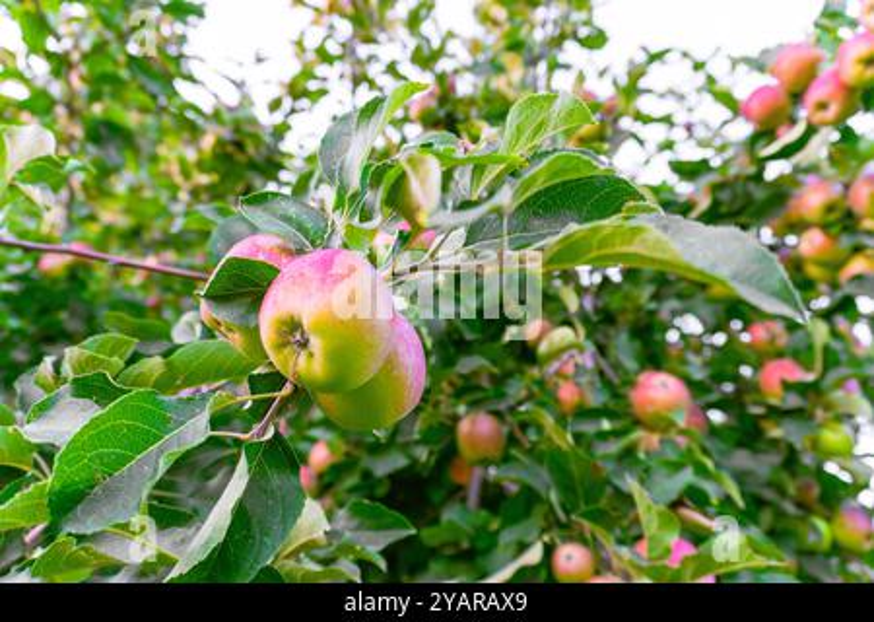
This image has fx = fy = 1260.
Operator: Let me know the depth of the apple located at [327, 321].
(1) 53.4 cm
(2) 25.8 cm
Robot: 1
Operator: Depth comparison between the green leaf located at [682, 257] and the point at [98, 391]: which is farther?
(1) the point at [98, 391]
(2) the green leaf located at [682, 257]
Robot: 1
Operator: Work out how far the point at [566, 166] is from the camera's viewpoint.
(1) 51.7 cm
(2) 101.1 cm
Robot: 1
Operator: What's the distance from my viewpoint to the point at [354, 354]?
(1) 54.0 cm
(2) 31.2 cm
Robot: 1
